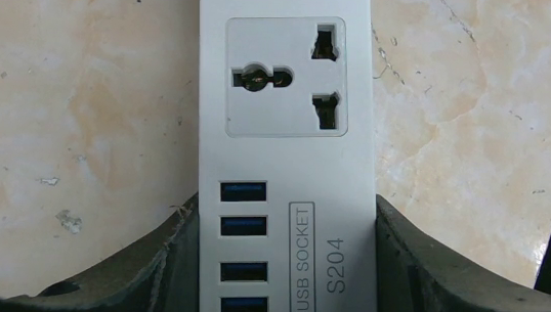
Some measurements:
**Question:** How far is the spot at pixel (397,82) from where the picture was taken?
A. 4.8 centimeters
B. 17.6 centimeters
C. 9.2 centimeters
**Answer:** B. 17.6 centimeters

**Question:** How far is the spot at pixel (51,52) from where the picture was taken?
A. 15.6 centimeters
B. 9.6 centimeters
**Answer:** A. 15.6 centimeters

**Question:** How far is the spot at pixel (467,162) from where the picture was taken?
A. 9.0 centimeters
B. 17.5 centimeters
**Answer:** B. 17.5 centimeters

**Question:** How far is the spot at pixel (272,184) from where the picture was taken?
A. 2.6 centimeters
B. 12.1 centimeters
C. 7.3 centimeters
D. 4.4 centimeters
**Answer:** B. 12.1 centimeters

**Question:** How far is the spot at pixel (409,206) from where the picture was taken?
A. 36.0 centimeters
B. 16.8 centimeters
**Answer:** B. 16.8 centimeters

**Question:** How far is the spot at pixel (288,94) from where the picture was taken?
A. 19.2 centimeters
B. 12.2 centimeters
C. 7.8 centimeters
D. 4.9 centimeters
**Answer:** B. 12.2 centimeters

